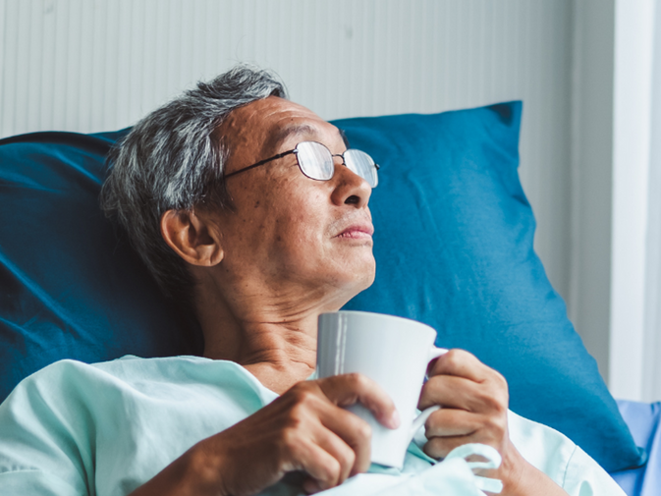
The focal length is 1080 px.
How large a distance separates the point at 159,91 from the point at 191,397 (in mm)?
1024

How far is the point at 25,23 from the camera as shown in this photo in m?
1.99

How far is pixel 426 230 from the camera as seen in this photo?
1.62 m

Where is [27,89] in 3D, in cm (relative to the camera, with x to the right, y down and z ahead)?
(-55, -28, 200)

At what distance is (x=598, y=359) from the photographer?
215 cm

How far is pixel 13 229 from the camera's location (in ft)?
4.75

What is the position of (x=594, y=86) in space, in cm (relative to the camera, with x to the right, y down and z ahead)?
(55, -33, 224)

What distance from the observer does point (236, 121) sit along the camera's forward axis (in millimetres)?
1396

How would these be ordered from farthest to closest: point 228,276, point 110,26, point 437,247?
point 110,26, point 437,247, point 228,276

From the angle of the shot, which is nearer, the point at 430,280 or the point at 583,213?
the point at 430,280

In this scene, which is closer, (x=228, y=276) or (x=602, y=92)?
(x=228, y=276)

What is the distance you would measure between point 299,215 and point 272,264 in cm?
7

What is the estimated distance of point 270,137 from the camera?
4.47 ft

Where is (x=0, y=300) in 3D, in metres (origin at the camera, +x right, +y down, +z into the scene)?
(-0.42, 0.07, 1.39)

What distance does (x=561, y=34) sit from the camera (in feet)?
7.58

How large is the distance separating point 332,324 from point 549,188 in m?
1.47

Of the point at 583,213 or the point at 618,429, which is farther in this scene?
the point at 583,213

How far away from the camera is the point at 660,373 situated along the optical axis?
1.94m

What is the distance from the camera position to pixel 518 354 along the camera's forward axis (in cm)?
154

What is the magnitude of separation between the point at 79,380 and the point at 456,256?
2.15ft

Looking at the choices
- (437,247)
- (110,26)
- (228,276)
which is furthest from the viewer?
(110,26)

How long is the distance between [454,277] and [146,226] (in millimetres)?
454

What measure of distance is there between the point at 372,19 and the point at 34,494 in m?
1.40
